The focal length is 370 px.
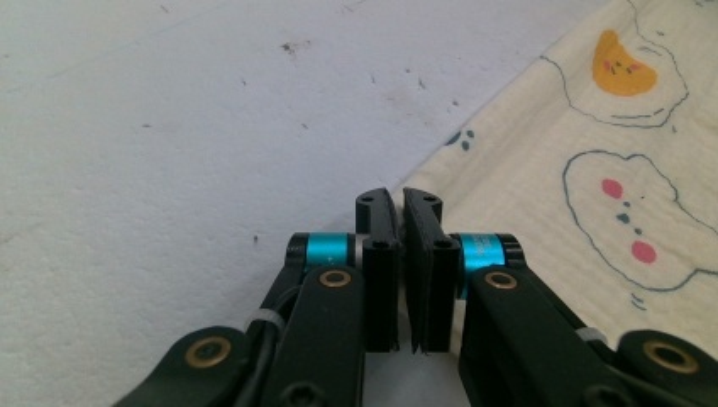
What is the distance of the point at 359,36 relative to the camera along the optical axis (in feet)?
0.549

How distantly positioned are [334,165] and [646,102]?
0.500 feet

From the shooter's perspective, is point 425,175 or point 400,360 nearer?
point 400,360

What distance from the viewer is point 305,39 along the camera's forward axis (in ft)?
0.531

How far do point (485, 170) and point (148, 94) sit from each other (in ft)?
0.423

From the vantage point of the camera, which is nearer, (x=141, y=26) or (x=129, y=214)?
(x=129, y=214)

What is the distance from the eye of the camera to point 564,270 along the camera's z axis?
122mm

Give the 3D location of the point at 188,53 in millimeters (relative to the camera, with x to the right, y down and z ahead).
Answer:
(-69, -61, 149)

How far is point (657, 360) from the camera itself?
0.053 meters

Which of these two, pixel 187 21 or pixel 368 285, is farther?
pixel 187 21

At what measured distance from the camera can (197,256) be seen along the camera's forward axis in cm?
10.8

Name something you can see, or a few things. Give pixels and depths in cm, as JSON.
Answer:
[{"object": "cloth", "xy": [595, 170], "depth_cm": 14.5}, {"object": "mat", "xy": [539, 151], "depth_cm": 14.7}]

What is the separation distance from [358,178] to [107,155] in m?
0.084

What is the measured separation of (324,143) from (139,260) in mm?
70

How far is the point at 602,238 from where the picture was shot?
13.0 centimetres

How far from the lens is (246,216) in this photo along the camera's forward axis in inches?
4.60

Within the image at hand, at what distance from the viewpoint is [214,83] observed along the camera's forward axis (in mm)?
143

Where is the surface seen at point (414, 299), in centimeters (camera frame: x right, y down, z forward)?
(1.3, 2.2, 8.5)
